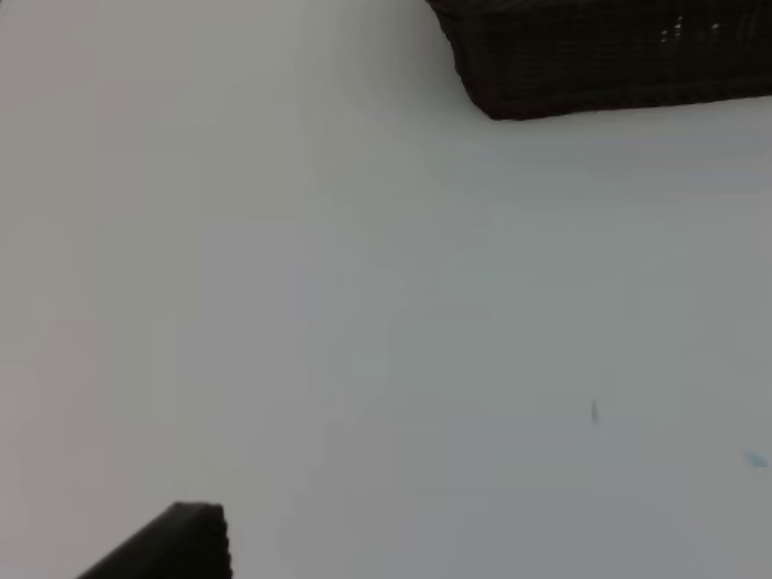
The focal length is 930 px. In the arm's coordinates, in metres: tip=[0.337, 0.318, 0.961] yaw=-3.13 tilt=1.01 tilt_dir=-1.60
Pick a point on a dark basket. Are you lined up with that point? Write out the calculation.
Dark basket: at (562, 20)
Where the gripper would land, going straight down: below the image
Error right in the image ≈ 0.041 m
Error up in the image ≈ 0.337 m
Image right, in the arm's axes = (cos(yaw), sin(yaw)) = (cos(-3.13), sin(-3.13)) = (-1.000, -0.012)
Image up, in the arm's axes = (-sin(yaw), cos(yaw)) = (0.012, -1.000)
Move = error right × image right + error up × image up = 0.041 × (-1.000, -0.012) + 0.337 × (0.012, -1.000) = (-0.037, -0.337) m
New position = tip + move = (0.337, 0.318) + (-0.037, -0.337) = (0.300, -0.019) m
Length of the move = √((-0.037)² + (-0.337)²) = 0.339 m
Lined up (within 0.02 m)? 0.339 ≥ 0.02, so no
